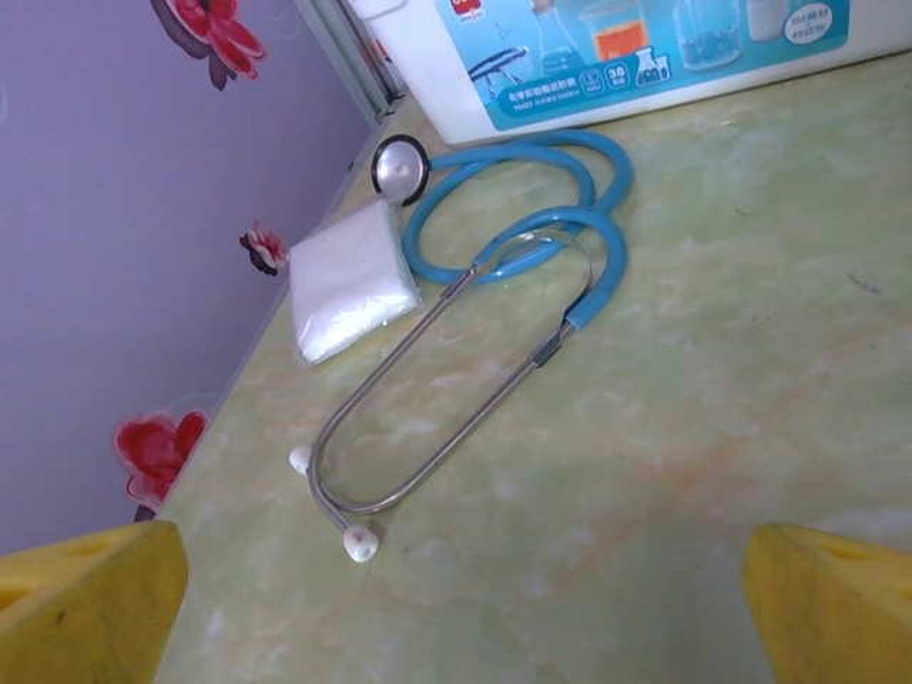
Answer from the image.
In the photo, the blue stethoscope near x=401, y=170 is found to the left of the gripper.
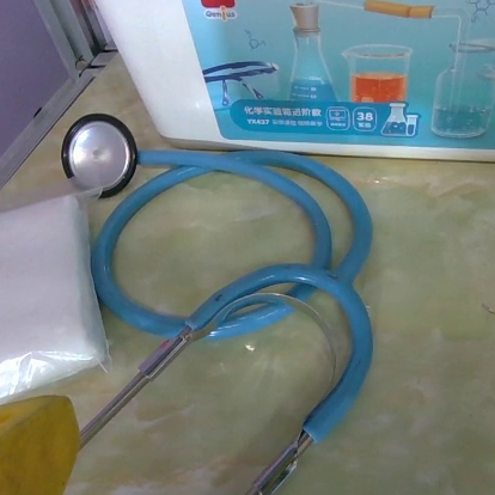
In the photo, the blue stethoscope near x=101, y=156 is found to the left of the gripper.
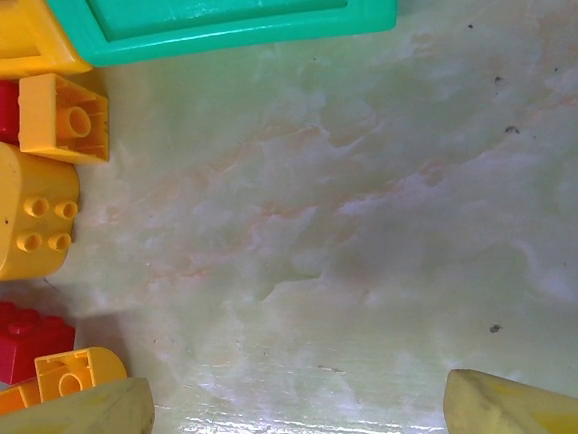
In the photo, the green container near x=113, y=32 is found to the left of the gripper.
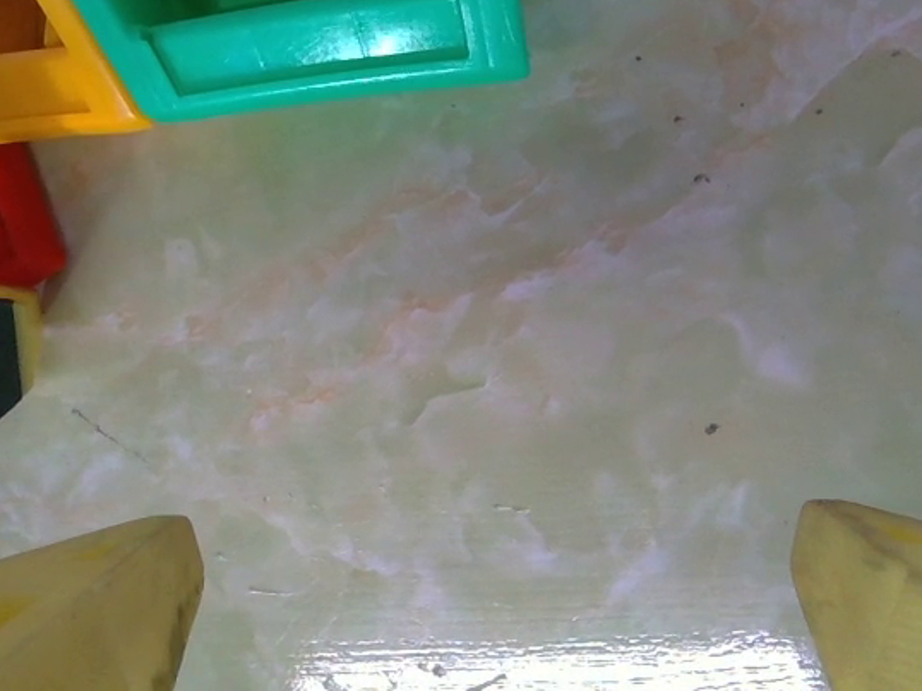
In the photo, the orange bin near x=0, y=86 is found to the left of the gripper.
